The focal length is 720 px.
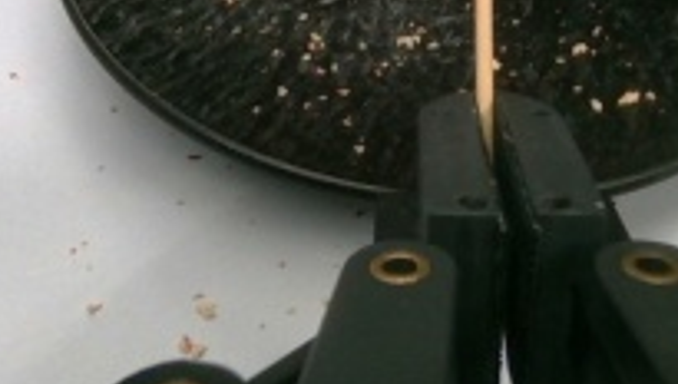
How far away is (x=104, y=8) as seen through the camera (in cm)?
16.8

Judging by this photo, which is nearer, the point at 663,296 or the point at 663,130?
the point at 663,296

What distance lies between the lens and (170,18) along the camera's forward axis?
17.2 centimetres

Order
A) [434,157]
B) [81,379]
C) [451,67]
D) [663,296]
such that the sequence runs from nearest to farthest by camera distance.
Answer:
[663,296] < [434,157] < [81,379] < [451,67]

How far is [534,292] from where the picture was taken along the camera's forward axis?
0.252ft

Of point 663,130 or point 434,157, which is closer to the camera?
point 434,157

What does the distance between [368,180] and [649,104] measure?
70 millimetres

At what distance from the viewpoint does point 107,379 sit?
146 millimetres

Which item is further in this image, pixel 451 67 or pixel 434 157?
pixel 451 67

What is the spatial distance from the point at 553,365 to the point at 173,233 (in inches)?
4.04

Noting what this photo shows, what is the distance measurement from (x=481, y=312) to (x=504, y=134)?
0.025 metres

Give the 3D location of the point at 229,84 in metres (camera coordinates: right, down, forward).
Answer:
(-0.024, -0.024, 0.160)

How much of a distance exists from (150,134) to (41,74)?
0.035m

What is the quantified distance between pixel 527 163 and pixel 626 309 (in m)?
0.025

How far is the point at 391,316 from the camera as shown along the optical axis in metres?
0.066

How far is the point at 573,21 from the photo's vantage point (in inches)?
7.14

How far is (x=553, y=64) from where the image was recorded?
0.564 ft

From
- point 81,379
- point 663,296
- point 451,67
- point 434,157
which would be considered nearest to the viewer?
point 663,296

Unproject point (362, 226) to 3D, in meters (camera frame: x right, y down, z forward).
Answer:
(0.006, 0.007, 0.162)

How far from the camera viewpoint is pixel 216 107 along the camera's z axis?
0.504 feet

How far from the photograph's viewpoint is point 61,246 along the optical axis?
0.529 feet

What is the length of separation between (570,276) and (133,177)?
0.390 feet

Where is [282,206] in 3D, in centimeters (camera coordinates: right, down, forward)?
(-1.2, 0.3, 16.5)
